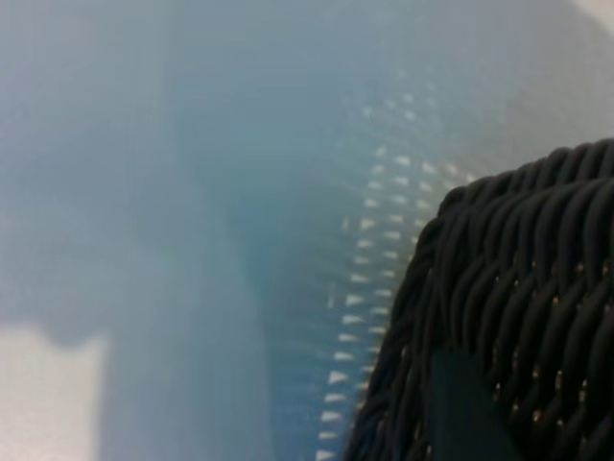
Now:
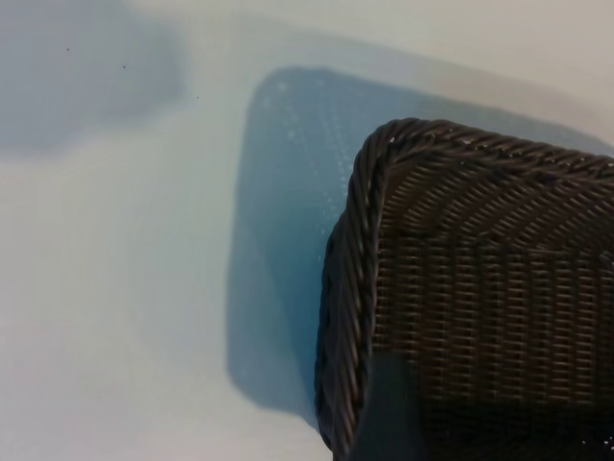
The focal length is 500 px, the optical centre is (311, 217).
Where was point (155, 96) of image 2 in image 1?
out of view
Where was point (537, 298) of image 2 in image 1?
out of view
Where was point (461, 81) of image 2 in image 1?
out of view
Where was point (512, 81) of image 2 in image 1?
out of view
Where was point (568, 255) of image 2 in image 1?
out of view
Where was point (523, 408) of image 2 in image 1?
out of view
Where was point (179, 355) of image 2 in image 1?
out of view
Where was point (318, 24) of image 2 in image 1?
out of view
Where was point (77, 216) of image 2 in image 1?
out of view
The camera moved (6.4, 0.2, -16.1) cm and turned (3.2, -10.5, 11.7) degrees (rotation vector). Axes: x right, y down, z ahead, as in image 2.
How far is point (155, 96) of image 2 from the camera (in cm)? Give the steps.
In image 1: out of view, so can't triangulate
Depth ≈ 27.6 cm
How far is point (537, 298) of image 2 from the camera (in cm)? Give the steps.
In image 1: out of view, so can't triangulate
Depth ≈ 33.3 cm
